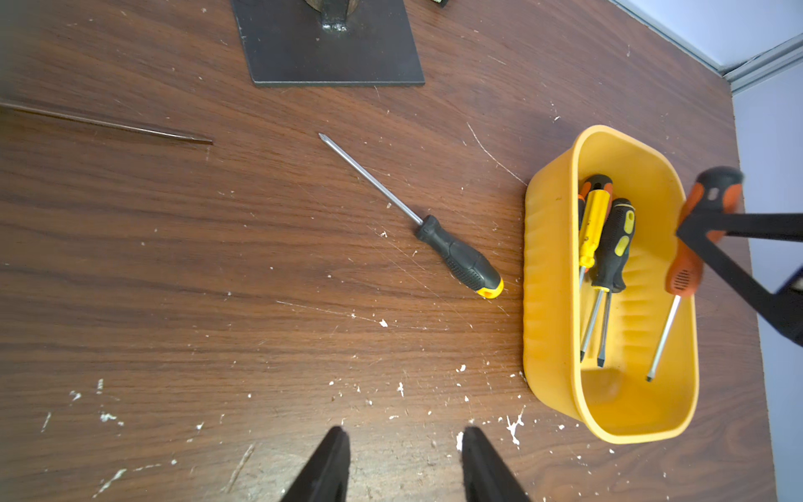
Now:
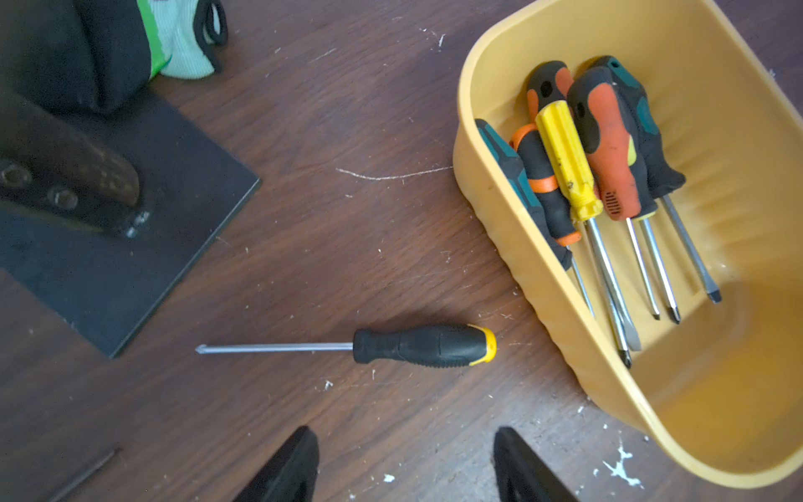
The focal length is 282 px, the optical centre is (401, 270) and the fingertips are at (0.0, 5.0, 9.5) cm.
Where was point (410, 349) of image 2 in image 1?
[457, 250]
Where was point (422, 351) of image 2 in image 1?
[462, 257]
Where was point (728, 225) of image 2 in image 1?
[634, 334]
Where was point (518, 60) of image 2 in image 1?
[596, 160]
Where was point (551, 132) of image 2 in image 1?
[594, 204]
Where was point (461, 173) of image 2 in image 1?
[534, 188]
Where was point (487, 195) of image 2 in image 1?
[550, 204]
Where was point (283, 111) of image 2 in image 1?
[458, 63]
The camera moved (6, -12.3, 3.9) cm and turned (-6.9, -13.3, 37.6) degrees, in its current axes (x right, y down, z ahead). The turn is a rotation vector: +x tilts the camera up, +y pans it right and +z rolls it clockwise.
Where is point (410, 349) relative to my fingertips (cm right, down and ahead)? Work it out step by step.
Same point in image 1: (457, 250)
Lens distortion: small
Without the rotation = (457, 250) rotated by (6.9, 13.3, -37.6) degrees = (489, 160)
Parallax in y = 160 - 349 = -189 px
Pixels from centre = 160 - 270 = -110 px
Depth = (focal length · move down - pixels from centre · move ahead) / parallax = (282 · (-12.3) - (-110) · 3.9) / (-189) = (-3468.6 - (-429)) / (-189) = -3039.6 / (-189) = 16.1 cm
Right of the camera ≈ 0.5 cm
Down from the camera ≈ 4.2 cm
Offset = (right, down, depth) - fingertips = (0.5, 4.2, 16.1) - (0.0, 5.0, 9.5) = (0.5, -0.8, 6.6) cm
Between the fingers? no
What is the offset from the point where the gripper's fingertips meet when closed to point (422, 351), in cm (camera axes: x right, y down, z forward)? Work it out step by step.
Same point in image 1: (462, 257)
Lens distortion: small
Without the rotation = (462, 257) rotated by (6.9, 13.3, -37.6) degrees = (498, 162)
Parallax in y = 162 - 351 = -189 px
Pixels from centre = 162 - 270 = -108 px
Depth = (focal length · move down - pixels from centre · move ahead) / parallax = (282 · (-12.3) - (-108) · 3.9) / (-189) = (-3468.6 - (-421.2)) / (-189) = -3047.4 / (-189) = 16.1 cm
Right of the camera ≈ 1.2 cm
Down from the camera ≈ 4.3 cm
Offset = (right, down, depth) - fingertips = (1.2, 4.3, 16.1) - (0.0, 5.0, 9.5) = (1.2, -0.7, 6.6) cm
Between the fingers? no
